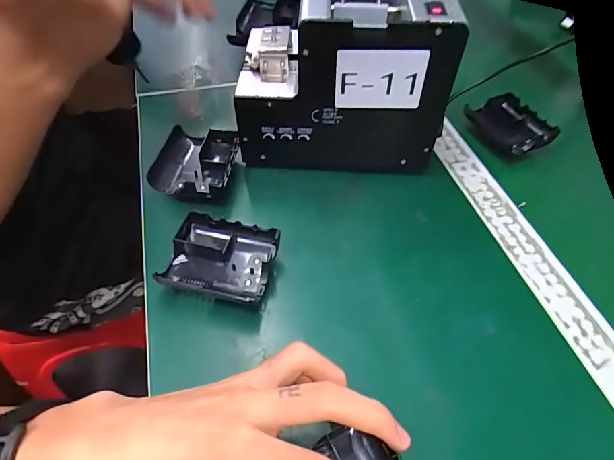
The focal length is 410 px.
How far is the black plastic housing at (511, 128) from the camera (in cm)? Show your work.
Edges: (466, 104), (531, 151)
Real size ≈ 8.8 cm
Apparent size = √((531 - 466)² + (151 - 104)²) = 80 px
Depth = focal length × real size / apparent size = 410 × 8.8 / 80 = 45.1 cm
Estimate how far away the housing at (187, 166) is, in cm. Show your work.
Edges: (147, 170), (231, 170)
Real size ≈ 8.0 cm
Apparent size = 231 - 147 = 84 px
Depth = focal length × real size / apparent size = 410 × 8.0 / 84 = 39.0 cm
